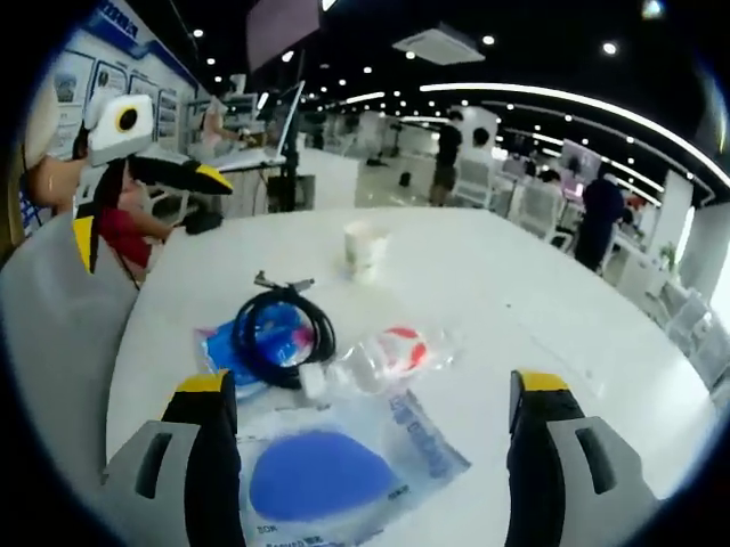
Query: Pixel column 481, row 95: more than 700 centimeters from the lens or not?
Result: nope
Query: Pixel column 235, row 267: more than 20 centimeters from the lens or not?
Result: yep
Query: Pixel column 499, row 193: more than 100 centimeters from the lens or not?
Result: yep
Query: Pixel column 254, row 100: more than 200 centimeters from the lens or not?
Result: yep
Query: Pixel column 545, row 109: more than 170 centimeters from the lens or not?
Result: yep
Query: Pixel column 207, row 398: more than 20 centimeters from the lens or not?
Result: nope
